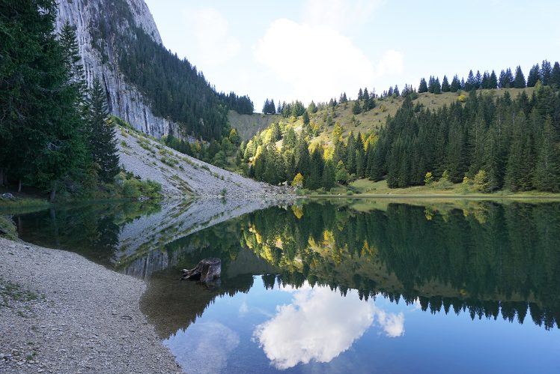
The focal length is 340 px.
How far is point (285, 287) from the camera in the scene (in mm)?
17073

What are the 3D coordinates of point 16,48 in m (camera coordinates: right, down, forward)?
(-12.05, -6.34, 15.35)

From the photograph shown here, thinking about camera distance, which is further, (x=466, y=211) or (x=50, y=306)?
(x=466, y=211)

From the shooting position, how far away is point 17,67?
1641cm

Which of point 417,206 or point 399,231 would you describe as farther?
point 417,206

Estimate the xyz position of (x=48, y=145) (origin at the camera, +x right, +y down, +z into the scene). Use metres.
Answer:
(-17.25, -3.07, 24.96)

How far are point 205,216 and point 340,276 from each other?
29.1 meters

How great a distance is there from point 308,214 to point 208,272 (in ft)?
116

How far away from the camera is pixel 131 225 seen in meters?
34.6

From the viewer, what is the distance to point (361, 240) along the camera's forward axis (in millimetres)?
27885

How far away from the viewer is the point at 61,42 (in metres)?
44.6

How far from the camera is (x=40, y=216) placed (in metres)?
36.1

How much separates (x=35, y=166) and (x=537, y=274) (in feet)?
144

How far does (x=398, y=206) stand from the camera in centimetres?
6374

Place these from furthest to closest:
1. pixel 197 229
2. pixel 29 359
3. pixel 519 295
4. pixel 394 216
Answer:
1. pixel 394 216
2. pixel 197 229
3. pixel 519 295
4. pixel 29 359

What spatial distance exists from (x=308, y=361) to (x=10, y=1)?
20846 mm

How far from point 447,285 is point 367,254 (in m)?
7.13

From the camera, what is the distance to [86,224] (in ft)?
108

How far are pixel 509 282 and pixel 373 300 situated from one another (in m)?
7.04

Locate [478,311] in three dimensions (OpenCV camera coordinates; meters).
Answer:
(7.78, 4.86, 13.10)

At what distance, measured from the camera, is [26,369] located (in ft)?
20.4

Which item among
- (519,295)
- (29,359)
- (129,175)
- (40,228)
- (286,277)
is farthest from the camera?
(129,175)

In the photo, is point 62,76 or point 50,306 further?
point 62,76
